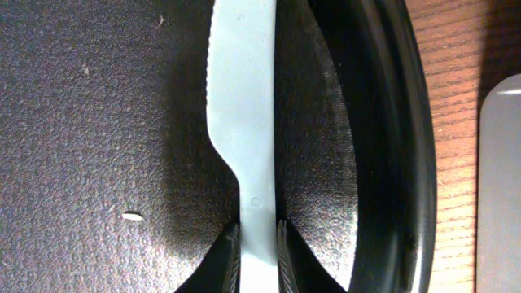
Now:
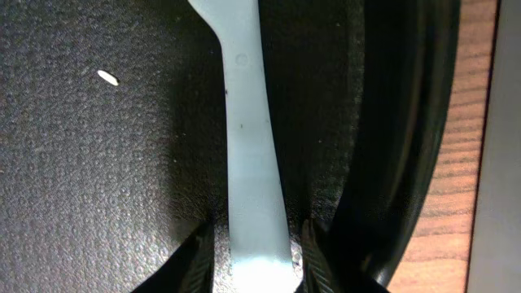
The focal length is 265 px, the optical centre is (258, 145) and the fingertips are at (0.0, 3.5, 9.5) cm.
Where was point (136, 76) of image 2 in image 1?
[155, 211]
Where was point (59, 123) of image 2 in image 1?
[91, 251]
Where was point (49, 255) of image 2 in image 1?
out of view
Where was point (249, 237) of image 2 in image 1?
out of view
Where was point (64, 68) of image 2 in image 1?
[94, 207]
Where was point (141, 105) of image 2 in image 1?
[161, 234]
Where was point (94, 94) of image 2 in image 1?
[120, 227]
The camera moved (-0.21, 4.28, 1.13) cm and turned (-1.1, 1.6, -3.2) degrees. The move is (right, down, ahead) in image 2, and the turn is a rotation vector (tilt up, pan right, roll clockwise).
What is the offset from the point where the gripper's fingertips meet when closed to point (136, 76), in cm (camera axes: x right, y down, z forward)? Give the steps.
Same point in image 1: (155, 211)
Lens distortion: small
Corrected for the turn = (155, 211) rotated by (1.1, -1.6, 3.2) degrees = (143, 200)
Shift in y = 200 - 76 = 124 px
Pixels from centre = 200 - 145 = 55 px
Depth = (focal length * move down - pixels from centre * move ahead) / shift = (265 * 4.28 - 55 * 1.13) / 124 = (1134.2 - 62.15) / 124 = 1072.05 / 124 = 8.6 cm
Right of the camera = (x - centre x) * depth / focal length = (136 - 258) * 8.6 / 265 = -4.0 cm
Down from the camera = (y - centre y) * depth / focal length = (76 - 145) * 8.6 / 265 = -2.2 cm
Offset = (right, down, depth) - fingertips = (-4.0, -2.2, 8.6) - (0.0, 3.5, 9.5) = (-4.0, -5.7, -0.9) cm
Would closing now pinch that exact spot? no
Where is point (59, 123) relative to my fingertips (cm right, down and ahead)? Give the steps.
Same point in image 1: (91, 251)
Lens distortion: small
Corrected for the turn = (91, 251) rotated by (1.1, -1.6, 3.2) degrees = (76, 237)
Shift in y = 237 - 123 = 114 px
Pixels from centre = 237 - 145 = 92 px
Depth = (focal length * move down - pixels from centre * move ahead) / shift = (265 * 4.28 - 92 * 1.13) / 114 = (1134.2 - 103.96) / 114 = 1030.24 / 114 = 9.0 cm
Right of the camera = (x - centre x) * depth / focal length = (59 - 258) * 9.0 / 265 = -6.8 cm
Down from the camera = (y - centre y) * depth / focal length = (123 - 145) * 9.0 / 265 = -0.7 cm
Offset = (right, down, depth) - fingertips = (-6.8, -0.7, 9.0) - (0.0, 3.5, 9.5) = (-6.8, -4.2, -0.5) cm
Would closing now pinch that exact spot? no
